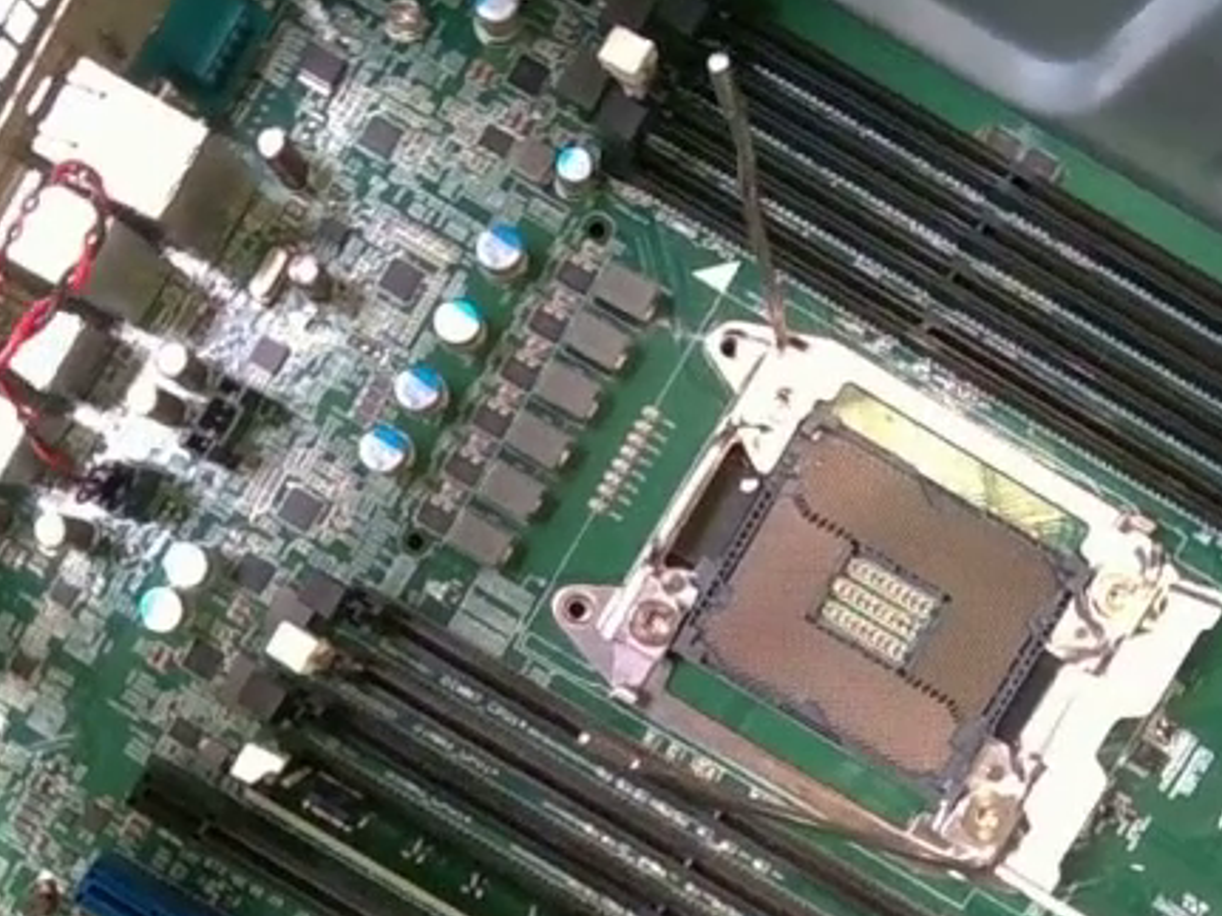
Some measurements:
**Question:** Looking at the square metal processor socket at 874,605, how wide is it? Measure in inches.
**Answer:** 2.3

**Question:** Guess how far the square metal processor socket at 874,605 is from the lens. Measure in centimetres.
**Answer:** 20.7

